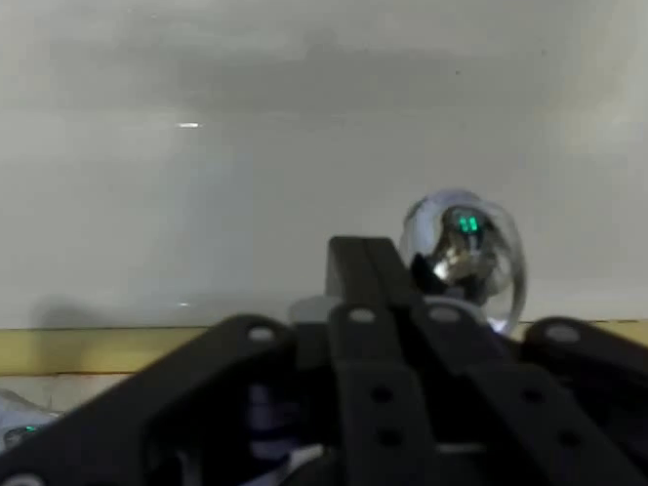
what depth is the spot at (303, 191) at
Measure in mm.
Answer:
Approximately 518 mm
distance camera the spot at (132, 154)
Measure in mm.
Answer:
Approximately 529 mm
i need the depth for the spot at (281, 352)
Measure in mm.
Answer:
Approximately 119 mm
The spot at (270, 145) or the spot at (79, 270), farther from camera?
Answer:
The spot at (270, 145)
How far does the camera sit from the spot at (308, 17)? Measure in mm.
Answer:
Approximately 503 mm
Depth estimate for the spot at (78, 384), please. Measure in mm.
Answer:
Approximately 421 mm
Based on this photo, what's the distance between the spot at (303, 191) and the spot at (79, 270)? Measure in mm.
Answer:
Approximately 169 mm
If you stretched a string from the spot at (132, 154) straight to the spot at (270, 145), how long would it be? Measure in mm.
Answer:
Approximately 106 mm
